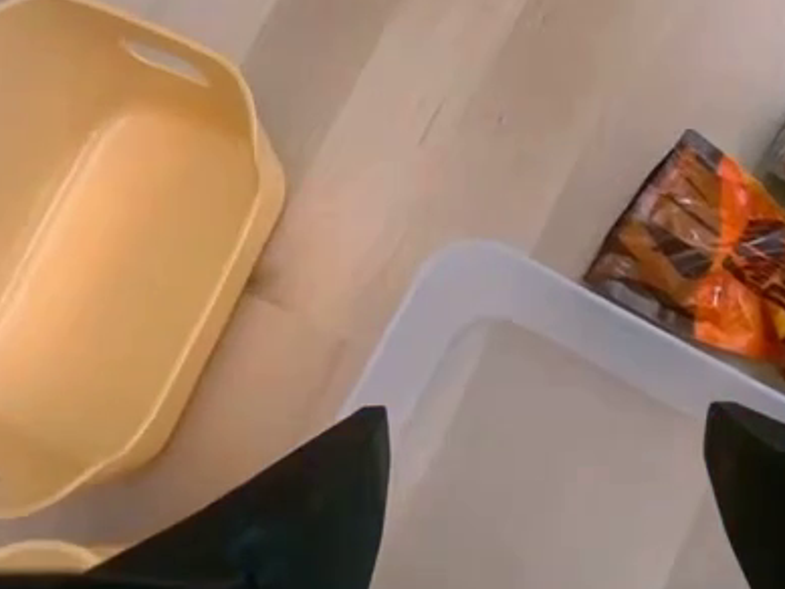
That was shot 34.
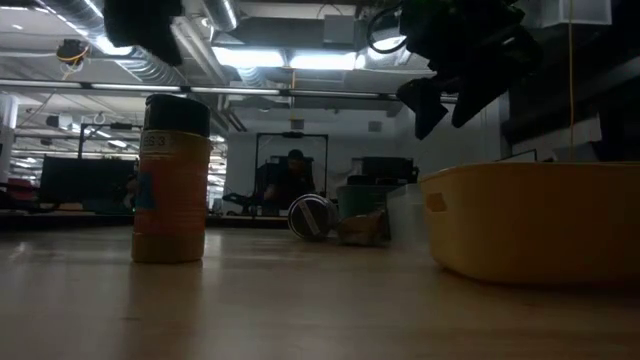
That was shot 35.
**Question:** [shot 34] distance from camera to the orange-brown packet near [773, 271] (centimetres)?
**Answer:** 22.3 cm.

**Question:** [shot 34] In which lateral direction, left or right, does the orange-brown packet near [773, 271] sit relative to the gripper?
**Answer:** Right.

